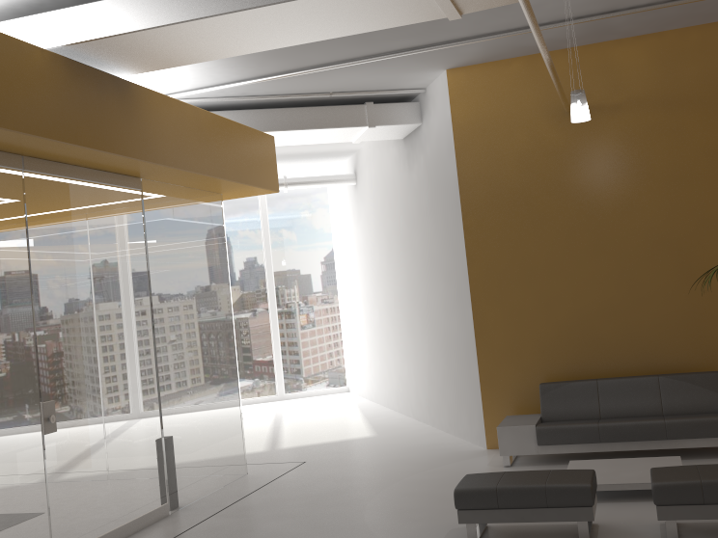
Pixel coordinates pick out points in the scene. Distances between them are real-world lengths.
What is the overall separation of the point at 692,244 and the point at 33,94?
22.4 feet

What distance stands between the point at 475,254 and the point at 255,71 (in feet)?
10.7

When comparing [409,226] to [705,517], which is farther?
[409,226]

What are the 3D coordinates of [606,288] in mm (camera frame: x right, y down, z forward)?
(2775, 221, 9556)

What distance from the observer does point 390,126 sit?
11.3 meters

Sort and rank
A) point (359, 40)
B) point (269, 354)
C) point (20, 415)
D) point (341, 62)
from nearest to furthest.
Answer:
point (20, 415) < point (359, 40) < point (341, 62) < point (269, 354)

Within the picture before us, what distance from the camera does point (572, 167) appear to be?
381 inches

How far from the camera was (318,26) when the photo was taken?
6631 mm

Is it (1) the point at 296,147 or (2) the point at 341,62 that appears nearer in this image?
(2) the point at 341,62

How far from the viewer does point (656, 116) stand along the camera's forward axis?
9.40m

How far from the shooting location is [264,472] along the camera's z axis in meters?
9.95

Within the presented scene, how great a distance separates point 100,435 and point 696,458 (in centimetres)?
562

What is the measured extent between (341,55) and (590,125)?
293 centimetres

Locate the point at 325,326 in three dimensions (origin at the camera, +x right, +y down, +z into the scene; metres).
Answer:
(-0.69, 1.19, 17.82)

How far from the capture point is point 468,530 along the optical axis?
20.9 ft

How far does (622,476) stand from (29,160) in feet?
18.3

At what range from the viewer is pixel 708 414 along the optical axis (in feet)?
27.8

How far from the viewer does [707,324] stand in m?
9.24

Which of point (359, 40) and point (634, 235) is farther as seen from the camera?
point (634, 235)

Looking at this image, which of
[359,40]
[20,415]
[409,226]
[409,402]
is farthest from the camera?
[409,402]

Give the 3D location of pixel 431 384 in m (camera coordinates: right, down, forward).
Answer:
(1.01, 1.60, 11.91)

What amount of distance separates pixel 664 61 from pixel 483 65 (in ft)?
6.60

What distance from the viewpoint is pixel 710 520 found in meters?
6.31
